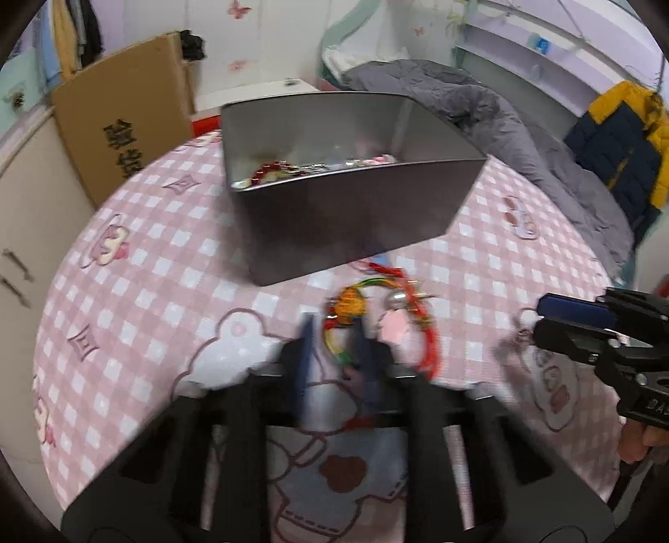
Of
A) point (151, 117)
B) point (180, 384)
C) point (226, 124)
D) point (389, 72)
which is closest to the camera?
point (180, 384)

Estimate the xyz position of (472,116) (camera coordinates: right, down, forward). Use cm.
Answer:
(58.3, -60.8, 87.3)

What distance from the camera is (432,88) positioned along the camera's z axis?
970 mm

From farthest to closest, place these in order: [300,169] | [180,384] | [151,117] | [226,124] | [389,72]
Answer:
[389,72], [151,117], [300,169], [226,124], [180,384]

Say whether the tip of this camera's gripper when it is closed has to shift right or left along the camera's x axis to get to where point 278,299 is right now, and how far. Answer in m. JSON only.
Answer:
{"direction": "left", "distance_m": 0.030}

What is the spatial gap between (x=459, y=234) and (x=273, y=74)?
60.10 inches

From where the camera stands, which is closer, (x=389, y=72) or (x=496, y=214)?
(x=496, y=214)

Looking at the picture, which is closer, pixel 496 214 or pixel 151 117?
pixel 496 214

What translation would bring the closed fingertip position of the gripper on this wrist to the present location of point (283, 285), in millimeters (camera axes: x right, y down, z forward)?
(-29, -20, 9)

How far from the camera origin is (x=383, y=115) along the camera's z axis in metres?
0.179

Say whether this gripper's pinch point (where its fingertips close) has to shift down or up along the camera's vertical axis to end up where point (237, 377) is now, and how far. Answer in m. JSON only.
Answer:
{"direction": "down", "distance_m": 0.022}

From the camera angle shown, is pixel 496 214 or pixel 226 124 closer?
pixel 226 124

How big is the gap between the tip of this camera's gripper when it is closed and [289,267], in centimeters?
3.8

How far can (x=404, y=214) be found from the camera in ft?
0.440

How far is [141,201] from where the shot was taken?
163 mm

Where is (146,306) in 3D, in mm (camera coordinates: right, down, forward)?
(-109, 28, 118)

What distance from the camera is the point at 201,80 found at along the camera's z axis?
3.321 feet

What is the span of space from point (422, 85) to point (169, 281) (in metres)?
1.344

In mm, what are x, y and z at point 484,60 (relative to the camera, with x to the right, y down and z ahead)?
(1099, -1469, 1241)

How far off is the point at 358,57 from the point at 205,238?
1610 mm

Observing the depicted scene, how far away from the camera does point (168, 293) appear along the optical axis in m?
0.125

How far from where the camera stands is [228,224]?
0.159 m

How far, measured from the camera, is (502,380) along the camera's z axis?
0.380ft

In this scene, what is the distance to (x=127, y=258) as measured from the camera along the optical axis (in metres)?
0.133

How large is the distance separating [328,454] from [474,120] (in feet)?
3.895

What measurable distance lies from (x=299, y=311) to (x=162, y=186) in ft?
0.522

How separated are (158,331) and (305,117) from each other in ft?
0.536
